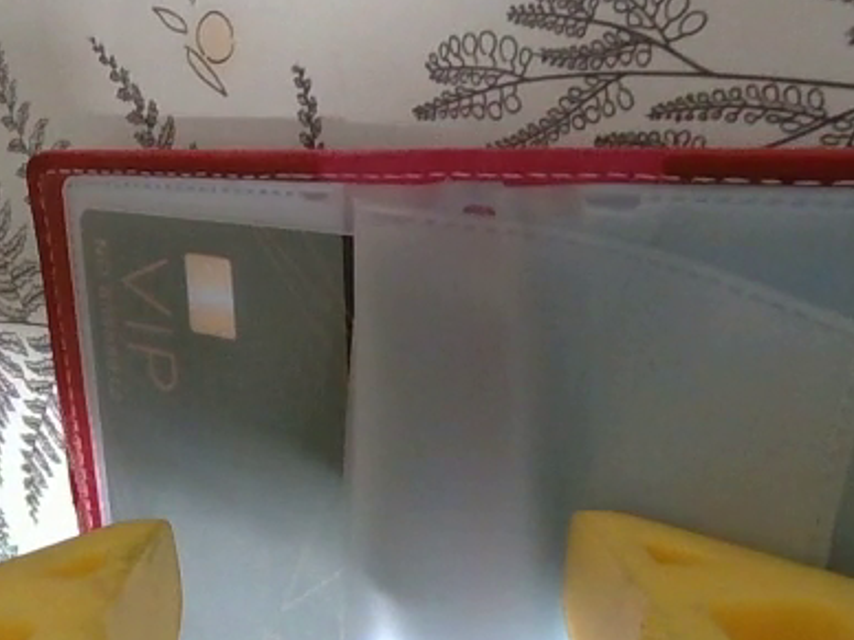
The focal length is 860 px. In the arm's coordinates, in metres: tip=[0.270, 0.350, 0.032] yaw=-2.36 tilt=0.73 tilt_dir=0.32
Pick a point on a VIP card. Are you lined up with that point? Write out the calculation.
VIP card: at (203, 339)
Going straight down, the gripper lands at: (414, 528)
Offset right in the image ~ -0.033 m
Offset up in the image ~ 0.018 m
Image right, in the arm's axes = (cos(yaw), sin(yaw)) = (cos(-2.36), sin(-2.36)) = (-0.710, -0.704)
Image up, in the arm's axes = (-sin(yaw), cos(yaw)) = (0.704, -0.710)
Move = offset right * image right + offset up * image up = -0.033 * (-0.710, -0.704) + 0.018 * (0.704, -0.710) = (0.036, 0.010) m
Goal = tip + move = (0.270, 0.350) + (0.036, 0.010) = (0.306, 0.360) m
Distance to move = sqrt(0.036**2 + 0.010**2) = 0.037 m
Lined up (within 0.02 m)? 0.037 >= 0.02, so no
